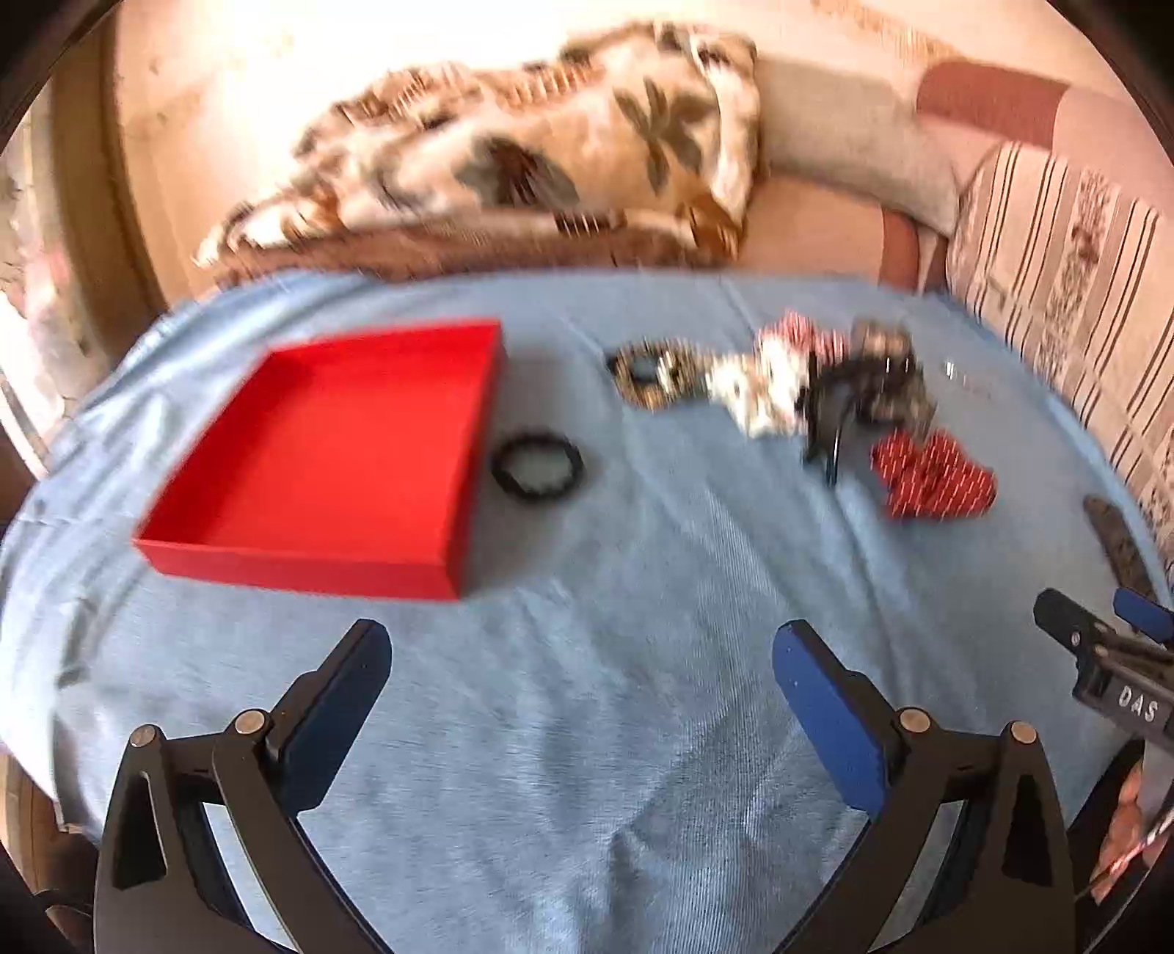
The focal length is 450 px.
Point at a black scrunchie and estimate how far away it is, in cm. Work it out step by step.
Location: (523, 442)
Endpoints: (491, 472), (582, 460)
Size in pixels = √((582 - 491)² + (472 - 460)²) = 92 px
Physical size ≈ 5.7 cm
Depth = focal length × physical size / size in pixels = 450 × 5.7 / 92 = 27.9 cm
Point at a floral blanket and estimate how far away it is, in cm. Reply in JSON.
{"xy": [617, 150], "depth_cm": 40.9}
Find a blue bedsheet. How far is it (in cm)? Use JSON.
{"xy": [580, 759], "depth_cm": 15.6}
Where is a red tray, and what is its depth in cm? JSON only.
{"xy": [332, 478], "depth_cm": 26.6}
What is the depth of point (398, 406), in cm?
31.8
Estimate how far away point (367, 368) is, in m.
0.354
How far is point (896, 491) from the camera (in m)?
0.234
